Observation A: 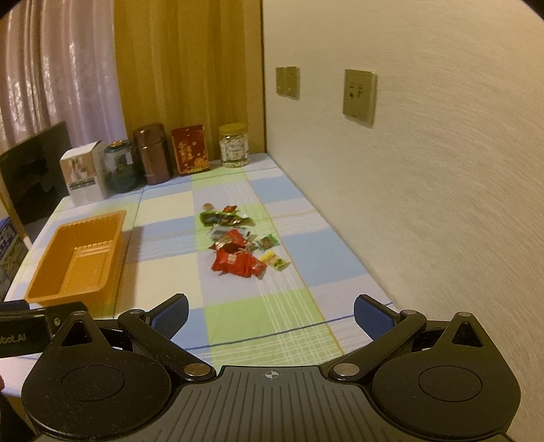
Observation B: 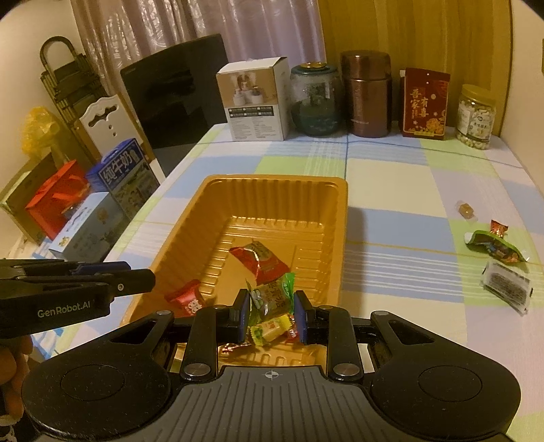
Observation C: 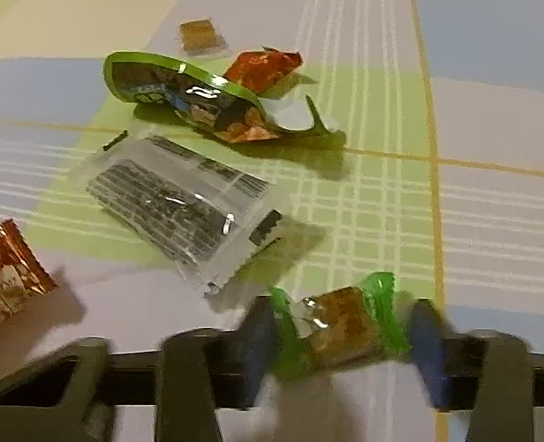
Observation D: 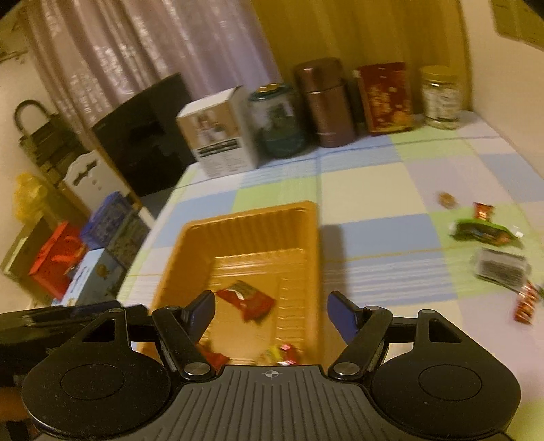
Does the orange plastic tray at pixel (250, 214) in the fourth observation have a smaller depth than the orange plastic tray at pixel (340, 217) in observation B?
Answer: No.
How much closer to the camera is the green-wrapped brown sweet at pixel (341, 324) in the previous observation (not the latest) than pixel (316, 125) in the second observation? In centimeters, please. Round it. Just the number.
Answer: 37
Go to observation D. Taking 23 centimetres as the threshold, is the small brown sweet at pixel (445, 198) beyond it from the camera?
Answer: Yes.
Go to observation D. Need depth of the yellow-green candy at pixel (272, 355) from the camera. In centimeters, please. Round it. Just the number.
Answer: 26
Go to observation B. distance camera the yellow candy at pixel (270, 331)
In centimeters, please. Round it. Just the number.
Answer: 25
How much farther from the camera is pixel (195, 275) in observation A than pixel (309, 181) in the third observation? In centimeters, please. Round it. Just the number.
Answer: 23
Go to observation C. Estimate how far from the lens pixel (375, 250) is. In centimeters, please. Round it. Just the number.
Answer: 19
